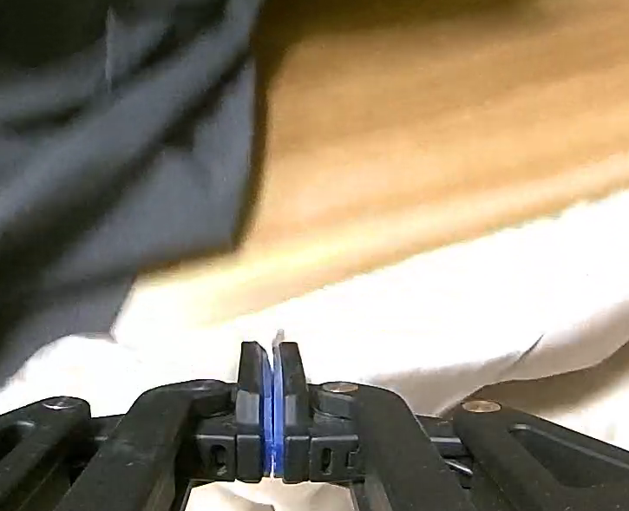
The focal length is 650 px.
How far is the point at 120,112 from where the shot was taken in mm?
334

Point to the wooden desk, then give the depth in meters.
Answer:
(449, 79), 0.424 meters

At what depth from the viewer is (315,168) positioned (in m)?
0.37

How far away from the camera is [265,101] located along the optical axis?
40.0 cm

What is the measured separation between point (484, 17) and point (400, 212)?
20.6 cm

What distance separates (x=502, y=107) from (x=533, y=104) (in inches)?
0.97

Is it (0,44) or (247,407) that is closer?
(247,407)

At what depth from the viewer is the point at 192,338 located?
11.86 inches

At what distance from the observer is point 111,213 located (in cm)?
32.8

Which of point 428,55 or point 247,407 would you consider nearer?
point 247,407

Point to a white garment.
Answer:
(579, 288)

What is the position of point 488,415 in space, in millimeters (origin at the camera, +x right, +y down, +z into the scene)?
(27, 25, 96)

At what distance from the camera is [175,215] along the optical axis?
0.33m

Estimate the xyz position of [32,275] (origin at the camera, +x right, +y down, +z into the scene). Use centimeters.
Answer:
(-14.3, 1.2, 30.8)

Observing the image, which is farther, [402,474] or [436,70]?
[436,70]

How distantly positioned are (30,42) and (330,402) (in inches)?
13.79

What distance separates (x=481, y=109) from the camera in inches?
16.20

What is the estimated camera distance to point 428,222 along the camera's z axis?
0.35m

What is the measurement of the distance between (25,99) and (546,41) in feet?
1.22
